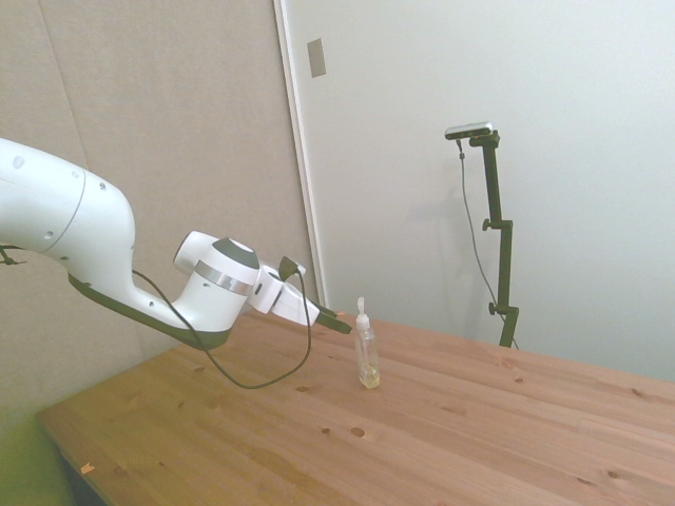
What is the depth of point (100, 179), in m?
0.491
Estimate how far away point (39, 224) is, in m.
0.431
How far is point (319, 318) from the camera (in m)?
0.778
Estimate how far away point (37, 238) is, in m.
0.440
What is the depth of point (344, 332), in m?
0.813
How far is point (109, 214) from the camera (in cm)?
48.0
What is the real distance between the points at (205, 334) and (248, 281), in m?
0.103
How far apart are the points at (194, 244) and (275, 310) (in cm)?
17.7
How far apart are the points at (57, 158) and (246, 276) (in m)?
0.291
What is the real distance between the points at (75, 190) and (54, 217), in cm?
3.7
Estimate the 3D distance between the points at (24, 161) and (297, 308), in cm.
43.2
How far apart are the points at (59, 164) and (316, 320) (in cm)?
47.5
